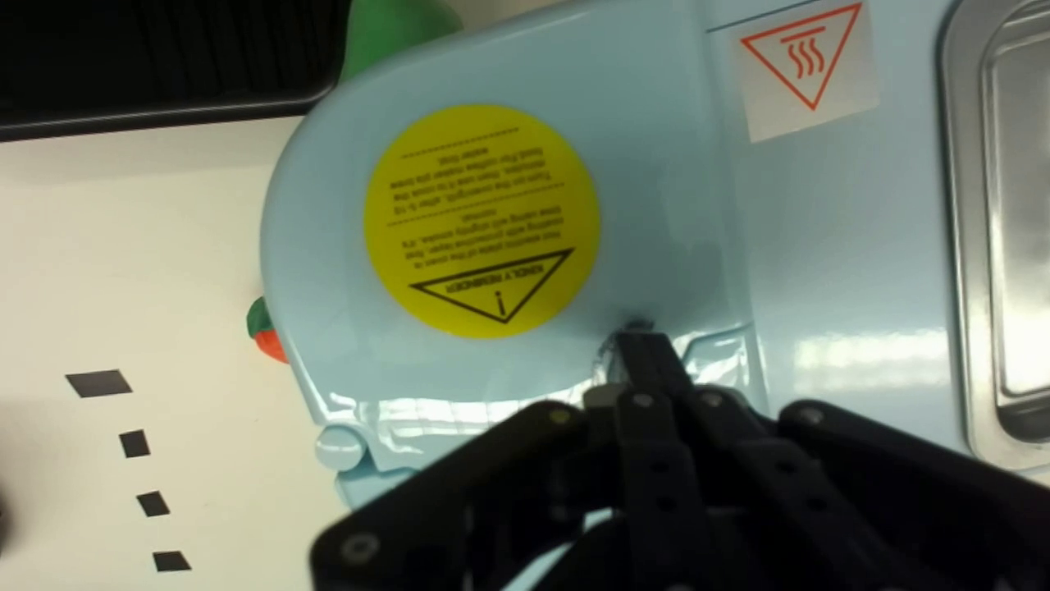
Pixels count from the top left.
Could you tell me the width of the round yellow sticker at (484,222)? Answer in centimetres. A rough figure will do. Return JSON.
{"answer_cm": 6}
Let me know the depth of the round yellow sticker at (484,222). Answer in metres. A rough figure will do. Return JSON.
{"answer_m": 0.16}
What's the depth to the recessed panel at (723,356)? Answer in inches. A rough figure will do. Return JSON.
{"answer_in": 7}
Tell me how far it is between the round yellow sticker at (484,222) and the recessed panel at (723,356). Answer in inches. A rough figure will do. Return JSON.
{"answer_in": 3}
